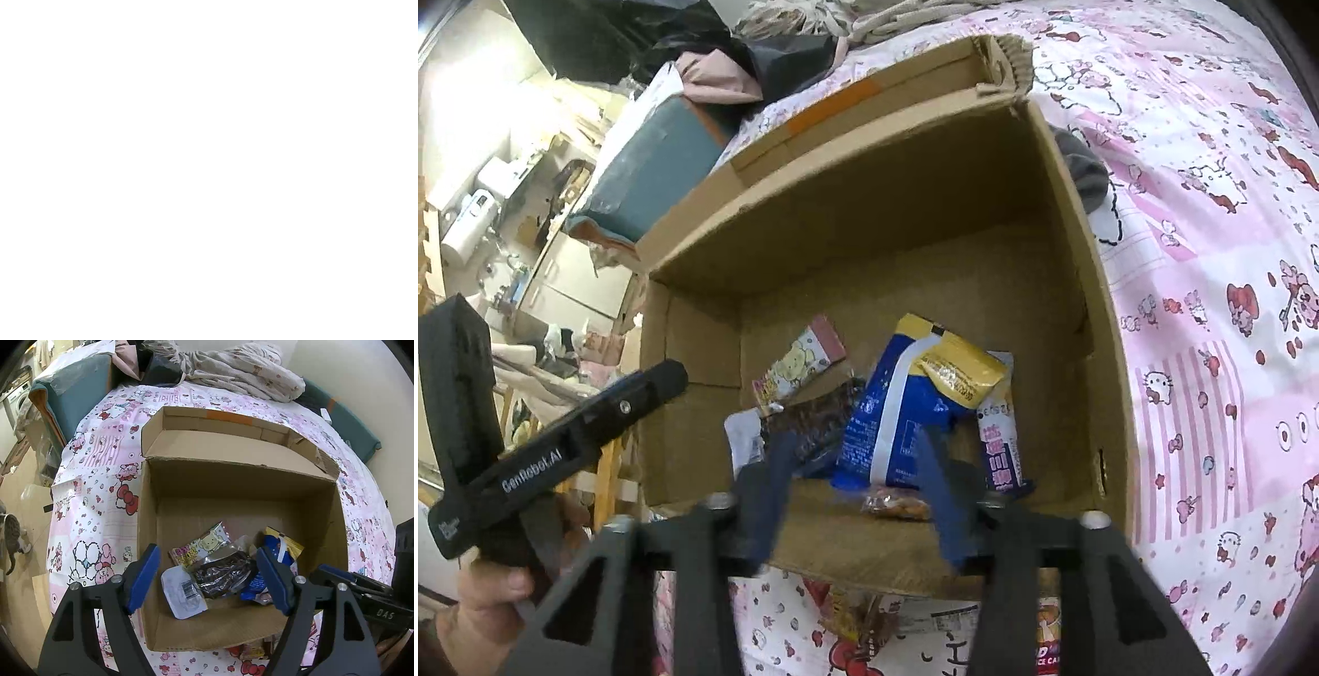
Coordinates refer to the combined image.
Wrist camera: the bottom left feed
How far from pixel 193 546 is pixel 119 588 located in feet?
0.49

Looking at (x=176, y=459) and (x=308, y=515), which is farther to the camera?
(x=308, y=515)

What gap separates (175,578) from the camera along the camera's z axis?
19.0cm

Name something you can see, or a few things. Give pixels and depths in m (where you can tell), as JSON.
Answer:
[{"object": "cat", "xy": [11, 537]}, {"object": "dark foil pack", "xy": [222, 572], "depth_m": 0.203}, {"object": "yellow cartoon packet", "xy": [199, 550], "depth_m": 0.213}, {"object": "cardboard box", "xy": [147, 521]}]

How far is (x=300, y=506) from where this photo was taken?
279 millimetres

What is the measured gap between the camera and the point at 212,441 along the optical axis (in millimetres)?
218

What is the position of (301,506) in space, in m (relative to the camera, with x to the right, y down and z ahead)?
(0.185, 0.000, 0.277)

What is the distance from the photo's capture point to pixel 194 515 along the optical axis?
23.7cm

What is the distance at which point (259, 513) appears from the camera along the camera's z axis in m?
0.26

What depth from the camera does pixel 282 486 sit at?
0.699 feet

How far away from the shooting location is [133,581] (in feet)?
0.24

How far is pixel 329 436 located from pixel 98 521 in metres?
1.05

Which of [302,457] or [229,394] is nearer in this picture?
[302,457]

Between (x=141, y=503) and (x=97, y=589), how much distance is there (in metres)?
0.08

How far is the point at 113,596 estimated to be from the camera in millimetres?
59

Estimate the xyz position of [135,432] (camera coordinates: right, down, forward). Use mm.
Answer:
(-183, -184, 339)

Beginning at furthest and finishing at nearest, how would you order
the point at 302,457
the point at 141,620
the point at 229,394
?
the point at 229,394, the point at 302,457, the point at 141,620

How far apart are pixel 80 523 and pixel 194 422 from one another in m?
0.28
